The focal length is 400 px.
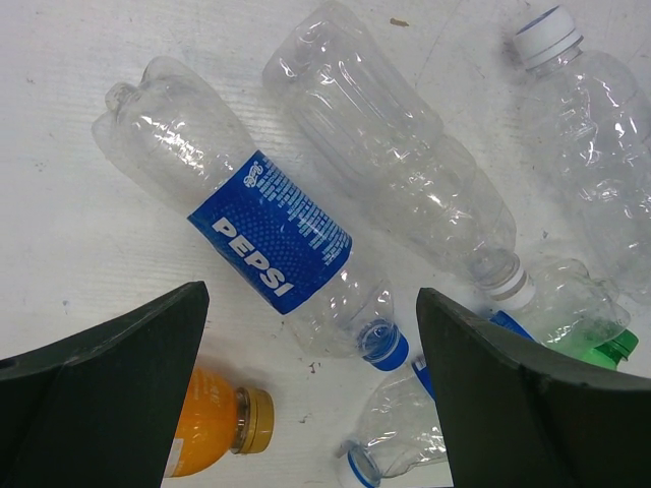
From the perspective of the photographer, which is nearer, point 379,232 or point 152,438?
point 152,438

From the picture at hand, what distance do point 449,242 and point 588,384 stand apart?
8.42 inches

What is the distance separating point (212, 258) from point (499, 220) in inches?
7.79

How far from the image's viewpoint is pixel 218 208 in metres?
0.200

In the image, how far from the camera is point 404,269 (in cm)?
28.6

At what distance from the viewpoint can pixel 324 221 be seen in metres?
0.218

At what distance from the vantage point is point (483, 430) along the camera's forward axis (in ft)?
0.300

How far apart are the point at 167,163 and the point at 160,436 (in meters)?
0.125

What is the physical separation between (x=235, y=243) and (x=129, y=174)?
0.066 meters

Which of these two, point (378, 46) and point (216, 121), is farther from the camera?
point (378, 46)

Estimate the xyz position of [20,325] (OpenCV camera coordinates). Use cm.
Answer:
(-18.9, 4.8, 24.6)

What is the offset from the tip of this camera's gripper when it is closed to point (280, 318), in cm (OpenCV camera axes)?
(-2.5, 3.1, 12.7)

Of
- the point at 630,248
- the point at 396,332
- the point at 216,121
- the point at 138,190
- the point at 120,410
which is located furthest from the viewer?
the point at 630,248

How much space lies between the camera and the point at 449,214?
268mm

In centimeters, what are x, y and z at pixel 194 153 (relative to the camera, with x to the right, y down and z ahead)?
(-6.1, -4.5, 18.8)

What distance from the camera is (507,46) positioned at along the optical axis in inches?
10.41

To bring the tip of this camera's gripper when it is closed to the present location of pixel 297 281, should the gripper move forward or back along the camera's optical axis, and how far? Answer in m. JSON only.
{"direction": "forward", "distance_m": 0.068}

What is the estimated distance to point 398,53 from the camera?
0.253m

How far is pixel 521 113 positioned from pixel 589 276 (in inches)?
5.64

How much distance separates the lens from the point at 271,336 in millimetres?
278

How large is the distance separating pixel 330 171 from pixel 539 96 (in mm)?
157

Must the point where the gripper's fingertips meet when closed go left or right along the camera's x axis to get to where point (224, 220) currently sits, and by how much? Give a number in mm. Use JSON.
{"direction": "left", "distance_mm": 45}

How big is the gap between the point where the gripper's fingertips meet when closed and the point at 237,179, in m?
0.078

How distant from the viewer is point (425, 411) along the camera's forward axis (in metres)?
0.312

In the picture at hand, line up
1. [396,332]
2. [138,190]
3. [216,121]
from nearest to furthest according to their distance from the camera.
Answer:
[216,121] < [138,190] < [396,332]

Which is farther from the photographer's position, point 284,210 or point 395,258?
point 395,258

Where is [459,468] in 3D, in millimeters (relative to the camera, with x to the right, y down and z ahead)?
(36, 59, 106)
